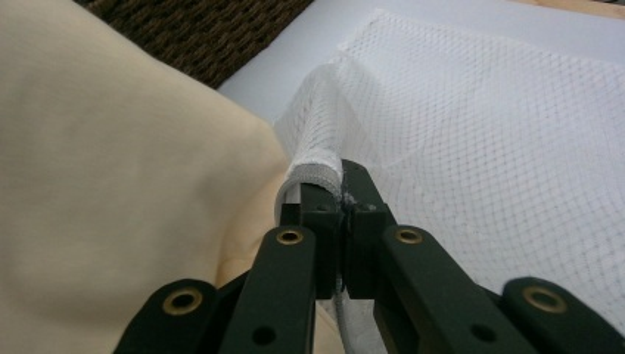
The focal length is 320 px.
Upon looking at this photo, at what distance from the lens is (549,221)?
192mm

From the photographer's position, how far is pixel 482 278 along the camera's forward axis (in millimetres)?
184

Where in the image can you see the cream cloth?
(111, 185)

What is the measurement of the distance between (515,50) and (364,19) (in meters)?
0.147

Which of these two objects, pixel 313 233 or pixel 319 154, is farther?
pixel 319 154

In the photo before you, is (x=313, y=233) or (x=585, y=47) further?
(x=585, y=47)

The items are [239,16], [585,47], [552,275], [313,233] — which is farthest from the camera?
[239,16]

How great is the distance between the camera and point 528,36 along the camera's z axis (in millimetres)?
268

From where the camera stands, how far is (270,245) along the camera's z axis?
0.071 m

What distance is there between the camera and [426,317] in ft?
0.173

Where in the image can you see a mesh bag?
[472,148]

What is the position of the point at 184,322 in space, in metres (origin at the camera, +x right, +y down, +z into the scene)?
(-0.021, 0.024, 0.053)

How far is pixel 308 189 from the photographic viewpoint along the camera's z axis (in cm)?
9.4

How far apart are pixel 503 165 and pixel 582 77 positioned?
0.099m

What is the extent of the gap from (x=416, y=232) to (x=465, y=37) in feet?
0.910

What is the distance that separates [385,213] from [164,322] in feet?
0.173

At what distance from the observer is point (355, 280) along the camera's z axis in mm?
82

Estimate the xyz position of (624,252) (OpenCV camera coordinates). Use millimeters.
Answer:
(172, 41, 175)

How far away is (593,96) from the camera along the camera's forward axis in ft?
0.742
